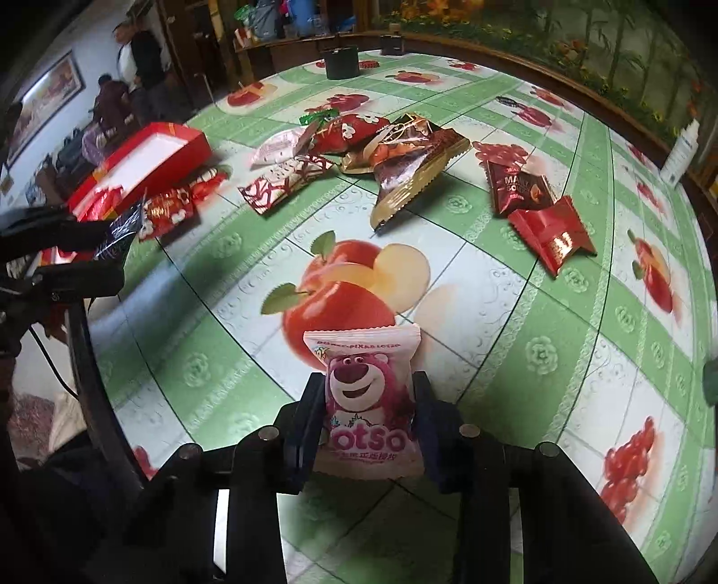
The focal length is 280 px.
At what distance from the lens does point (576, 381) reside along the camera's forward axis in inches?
4.74

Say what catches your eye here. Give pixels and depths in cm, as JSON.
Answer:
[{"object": "pink Lotso bear packet", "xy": [369, 395], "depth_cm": 10.4}]

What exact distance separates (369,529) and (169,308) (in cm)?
18.0

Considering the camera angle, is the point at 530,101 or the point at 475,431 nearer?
the point at 475,431

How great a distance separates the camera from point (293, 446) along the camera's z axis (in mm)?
74

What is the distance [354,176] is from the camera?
0.200 meters

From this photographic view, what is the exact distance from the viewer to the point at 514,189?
6.47 inches

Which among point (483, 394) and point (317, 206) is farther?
point (317, 206)

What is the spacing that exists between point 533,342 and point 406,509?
10.9 centimetres

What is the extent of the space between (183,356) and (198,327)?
0.068 ft

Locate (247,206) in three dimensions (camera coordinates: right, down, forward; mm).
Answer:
(-93, -81, 193)

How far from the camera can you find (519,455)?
0.068m

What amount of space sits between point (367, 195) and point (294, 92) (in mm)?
311

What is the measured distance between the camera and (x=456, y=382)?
0.128 metres

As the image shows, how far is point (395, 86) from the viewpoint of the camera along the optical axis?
313 millimetres

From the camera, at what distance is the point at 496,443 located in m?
0.070

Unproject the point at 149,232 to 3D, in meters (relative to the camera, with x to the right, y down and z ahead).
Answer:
(-0.179, -0.064, 0.169)

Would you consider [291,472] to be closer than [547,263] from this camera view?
Yes
